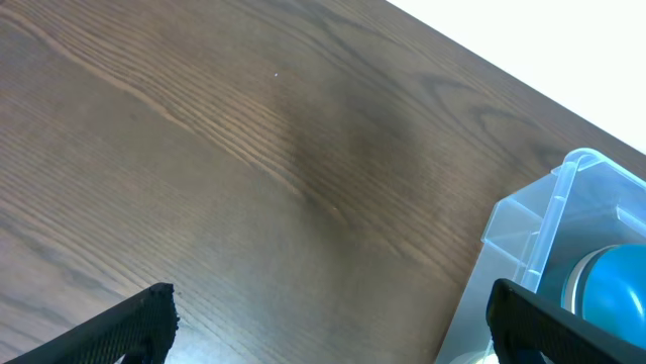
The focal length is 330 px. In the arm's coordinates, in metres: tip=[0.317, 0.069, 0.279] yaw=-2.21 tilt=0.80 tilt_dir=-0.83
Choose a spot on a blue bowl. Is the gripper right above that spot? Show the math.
Blue bowl: pixel (610, 289)
Spot straight below the gripper: (272, 293)
Offset right in the image ≈ 0.339 m
Offset up in the image ≈ 0.008 m
Image right, in the arm's axes = (cos(yaw), sin(yaw)) = (cos(-2.21), sin(-2.21)) = (-0.597, -0.803)
Image up, in the arm's axes = (-sin(yaw), cos(yaw)) = (0.803, -0.597)
Move = offset right * image right + offset up * image up = 0.339 * (-0.597, -0.803) + 0.008 * (0.803, -0.597) = (-0.196, -0.277) m
New position = tip + move = (0.317, 0.069) + (-0.196, -0.277) = (0.121, -0.208) m
Length of the move = sqrt((-0.196)^2 + (-0.277)^2) = 0.339 m
Lined up (within 0.02 m)? 0.339 >= 0.02, so no
